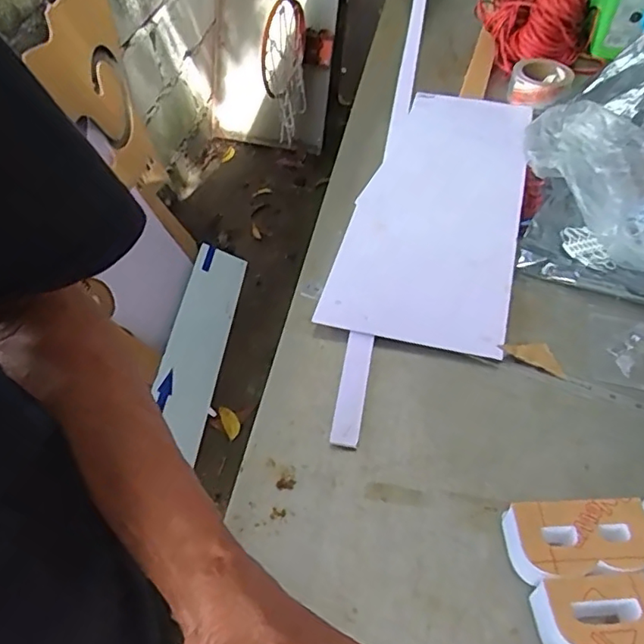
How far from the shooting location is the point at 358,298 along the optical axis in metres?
0.683

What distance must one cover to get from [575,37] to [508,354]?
846 mm

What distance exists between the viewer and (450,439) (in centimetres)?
57.7

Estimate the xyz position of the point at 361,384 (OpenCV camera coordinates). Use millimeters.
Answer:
(43, 67, 610)

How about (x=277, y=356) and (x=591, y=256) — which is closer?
(x=277, y=356)

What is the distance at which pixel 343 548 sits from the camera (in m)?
0.505

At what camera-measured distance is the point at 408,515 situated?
52.2cm

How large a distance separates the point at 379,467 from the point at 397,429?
4.7 cm

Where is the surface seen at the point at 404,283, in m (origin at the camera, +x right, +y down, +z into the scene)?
(0.103, -0.048, 0.703)

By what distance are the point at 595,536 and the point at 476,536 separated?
0.098 meters

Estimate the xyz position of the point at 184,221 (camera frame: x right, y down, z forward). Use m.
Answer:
(-0.466, -0.341, 1.935)

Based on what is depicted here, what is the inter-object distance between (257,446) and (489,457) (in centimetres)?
23.2

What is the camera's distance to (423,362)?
638mm

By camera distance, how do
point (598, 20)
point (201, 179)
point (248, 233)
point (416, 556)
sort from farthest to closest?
point (201, 179) > point (248, 233) > point (598, 20) > point (416, 556)

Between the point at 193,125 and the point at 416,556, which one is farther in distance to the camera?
the point at 193,125

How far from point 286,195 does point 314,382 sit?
1.495m

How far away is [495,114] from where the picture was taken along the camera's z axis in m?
0.926

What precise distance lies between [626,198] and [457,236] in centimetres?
22.2

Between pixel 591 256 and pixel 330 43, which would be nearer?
pixel 591 256

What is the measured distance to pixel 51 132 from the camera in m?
0.273

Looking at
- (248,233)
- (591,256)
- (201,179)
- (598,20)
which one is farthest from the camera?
(201,179)

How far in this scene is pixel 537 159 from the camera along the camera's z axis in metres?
0.768

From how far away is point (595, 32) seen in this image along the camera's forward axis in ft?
3.609
